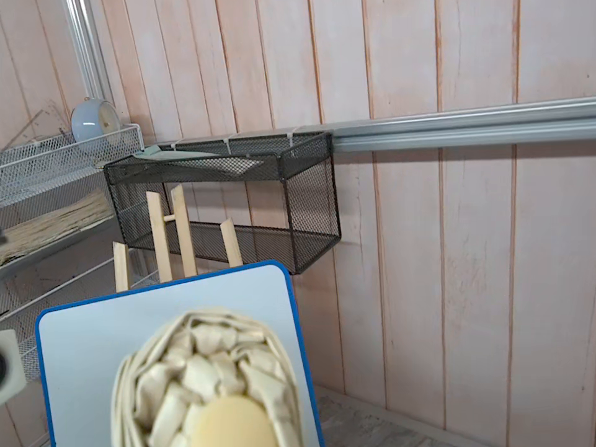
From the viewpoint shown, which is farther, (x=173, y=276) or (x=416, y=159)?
(x=416, y=159)

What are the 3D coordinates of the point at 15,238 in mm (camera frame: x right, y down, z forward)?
(-399, 19, 516)

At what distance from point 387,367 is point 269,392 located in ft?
2.00

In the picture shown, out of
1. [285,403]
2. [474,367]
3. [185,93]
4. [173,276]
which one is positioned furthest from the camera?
[185,93]

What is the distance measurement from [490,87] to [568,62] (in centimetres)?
6.2

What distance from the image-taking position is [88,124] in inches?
24.80

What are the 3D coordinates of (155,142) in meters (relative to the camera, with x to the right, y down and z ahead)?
(-0.291, -0.154, 0.799)

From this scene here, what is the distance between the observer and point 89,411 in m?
0.43

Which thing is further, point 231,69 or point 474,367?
point 231,69

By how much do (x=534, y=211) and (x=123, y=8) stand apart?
71.7 cm

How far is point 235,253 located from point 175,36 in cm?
41.7

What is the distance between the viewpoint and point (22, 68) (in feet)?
2.14

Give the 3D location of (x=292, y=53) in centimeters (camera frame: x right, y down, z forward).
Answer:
(-1.5, -21.8, 58.3)

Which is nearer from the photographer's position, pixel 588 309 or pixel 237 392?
pixel 237 392

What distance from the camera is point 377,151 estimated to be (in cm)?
56.2

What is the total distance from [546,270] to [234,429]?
0.51 metres

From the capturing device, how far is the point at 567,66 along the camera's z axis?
0.44m

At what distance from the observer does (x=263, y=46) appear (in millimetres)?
602

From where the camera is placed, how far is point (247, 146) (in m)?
0.59

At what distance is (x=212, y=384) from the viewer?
79 millimetres

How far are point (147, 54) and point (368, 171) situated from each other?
1.529 feet

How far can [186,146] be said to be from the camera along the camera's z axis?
63.8 cm

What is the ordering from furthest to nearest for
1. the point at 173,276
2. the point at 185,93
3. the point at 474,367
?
the point at 185,93 → the point at 474,367 → the point at 173,276
